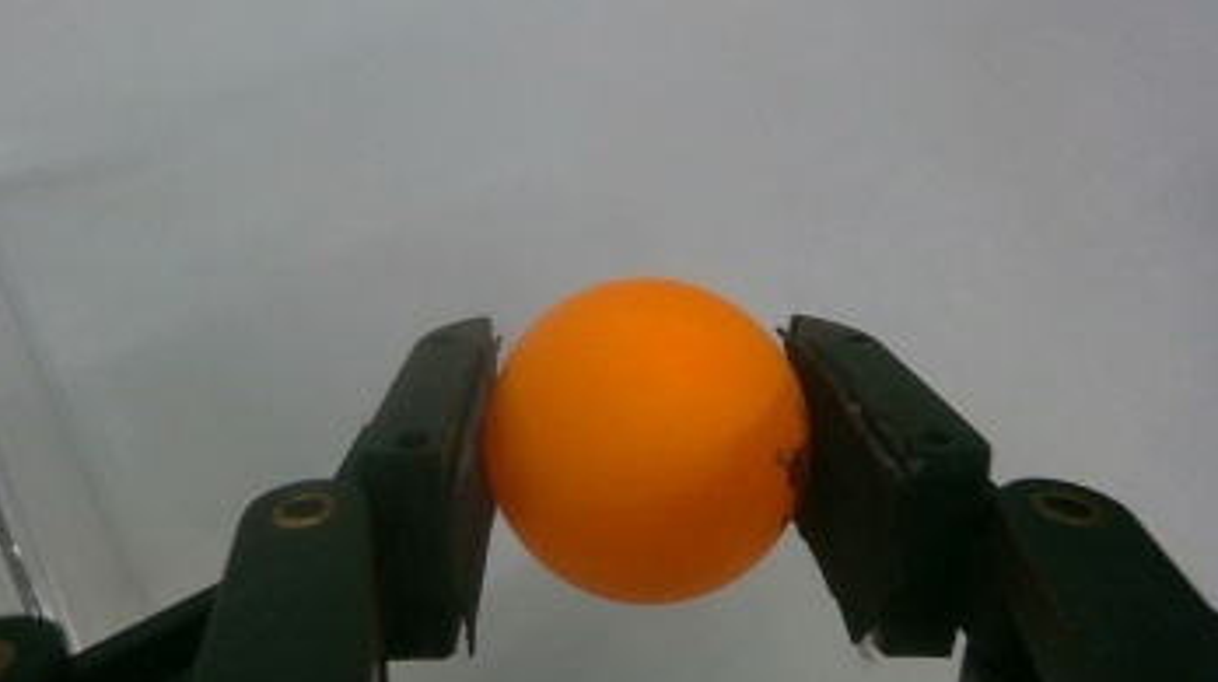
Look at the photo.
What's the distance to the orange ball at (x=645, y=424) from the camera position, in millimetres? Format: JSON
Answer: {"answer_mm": 80}
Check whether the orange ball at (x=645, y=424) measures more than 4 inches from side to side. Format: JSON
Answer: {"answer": false}
